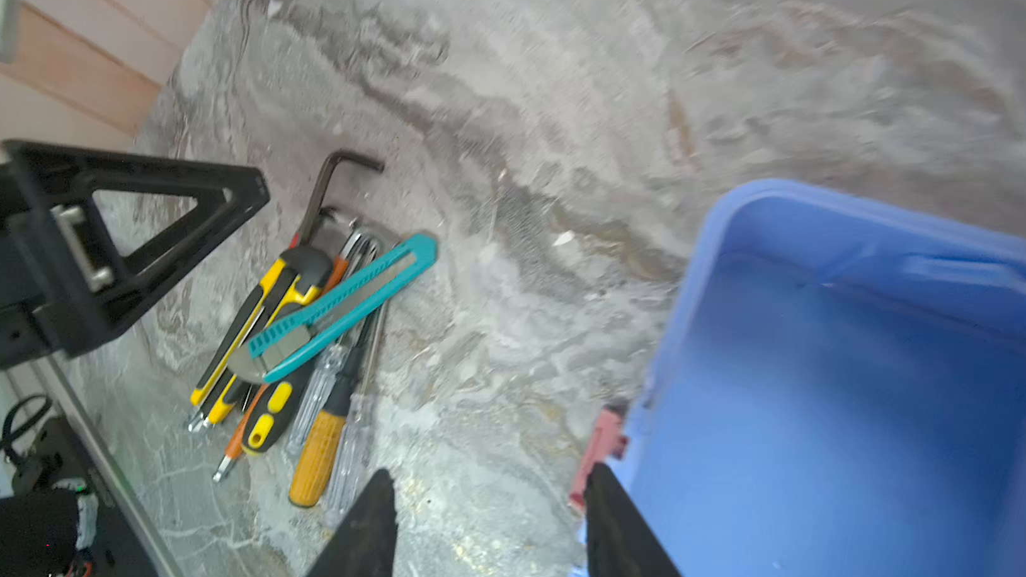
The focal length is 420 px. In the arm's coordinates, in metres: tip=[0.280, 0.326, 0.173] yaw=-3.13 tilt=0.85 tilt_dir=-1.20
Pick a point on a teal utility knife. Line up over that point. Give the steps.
Teal utility knife: pixel (345, 305)
Where the gripper would land: (581, 431)
Offset right in the image ~ -0.154 m
Offset up in the image ~ 0.075 m
Image right, in the arm's axes = (cos(yaw), sin(yaw)) = (cos(-3.13), sin(-3.13)) = (-1.000, -0.012)
Image up, in the arm's axes = (-sin(yaw), cos(yaw)) = (0.012, -1.000)
Move = offset right * image right + offset up * image up = -0.154 * (-1.000, -0.012) + 0.075 * (0.012, -1.000) = (0.155, -0.073) m
New position = tip + move = (0.280, 0.326) + (0.155, -0.073) = (0.435, 0.253) m
Length of the move = sqrt(0.155**2 + (-0.073)**2) = 0.171 m
Lined up before moving (within 0.02 m)? 0.171 >= 0.02, so no
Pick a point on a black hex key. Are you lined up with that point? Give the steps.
Black hex key: pixel (324, 195)
Where the gripper would land: (581, 431)
Offset right in the image ~ -0.184 m
Offset up in the image ~ 0.158 m
Image right, in the arm's axes = (cos(yaw), sin(yaw)) = (cos(-3.13), sin(-3.13)) = (-1.000, -0.012)
Image up, in the arm's axes = (-sin(yaw), cos(yaw)) = (0.012, -1.000)
Move = offset right * image right + offset up * image up = -0.184 * (-1.000, -0.012) + 0.158 * (0.012, -1.000) = (0.186, -0.156) m
New position = tip + move = (0.280, 0.326) + (0.186, -0.156) = (0.466, 0.170) m
Length of the move = sqrt(0.186**2 + (-0.156)**2) = 0.243 m
Lined up (within 0.02 m)? 0.243 >= 0.02, so no
